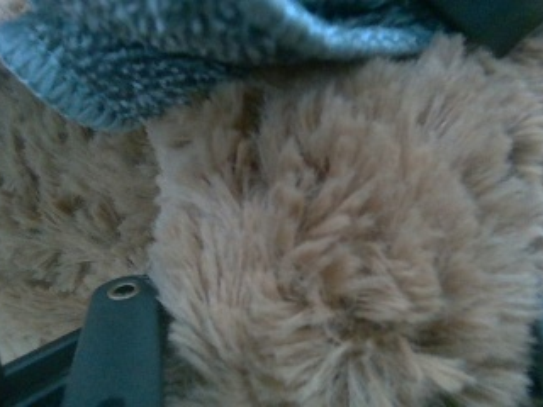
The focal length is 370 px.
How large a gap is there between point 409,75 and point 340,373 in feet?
0.182

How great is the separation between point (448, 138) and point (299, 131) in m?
0.028

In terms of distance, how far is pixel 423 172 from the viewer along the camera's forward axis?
0.066m

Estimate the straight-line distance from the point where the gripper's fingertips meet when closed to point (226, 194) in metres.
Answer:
0.046

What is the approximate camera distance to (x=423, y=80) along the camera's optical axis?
0.068 m

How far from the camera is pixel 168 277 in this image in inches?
2.90

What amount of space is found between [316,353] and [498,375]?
32 mm

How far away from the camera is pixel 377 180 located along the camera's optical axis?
2.59 inches

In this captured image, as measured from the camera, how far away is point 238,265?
6.9 cm

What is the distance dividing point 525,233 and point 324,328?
41mm

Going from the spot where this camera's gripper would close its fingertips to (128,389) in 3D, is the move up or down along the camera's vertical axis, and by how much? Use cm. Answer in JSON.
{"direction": "down", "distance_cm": 2.1}

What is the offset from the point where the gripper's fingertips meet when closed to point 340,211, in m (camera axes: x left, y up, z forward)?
(0.000, 0.005, -0.046)

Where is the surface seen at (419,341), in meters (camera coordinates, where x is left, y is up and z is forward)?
(-0.026, -0.024, 0.063)

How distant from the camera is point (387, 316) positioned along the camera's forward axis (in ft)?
0.205

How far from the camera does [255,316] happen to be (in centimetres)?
6.6

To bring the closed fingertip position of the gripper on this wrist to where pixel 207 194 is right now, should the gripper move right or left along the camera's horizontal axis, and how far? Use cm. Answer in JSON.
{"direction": "left", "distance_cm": 2.5}

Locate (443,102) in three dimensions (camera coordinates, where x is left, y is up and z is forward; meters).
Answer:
(-0.032, 0.019, 0.068)

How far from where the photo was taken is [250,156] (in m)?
0.072

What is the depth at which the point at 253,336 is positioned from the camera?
6.5 centimetres

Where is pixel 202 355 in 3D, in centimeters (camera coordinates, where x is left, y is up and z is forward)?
(1.3, -2.8, 6.8)

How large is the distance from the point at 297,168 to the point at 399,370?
0.039 m

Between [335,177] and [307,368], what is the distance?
0.034m
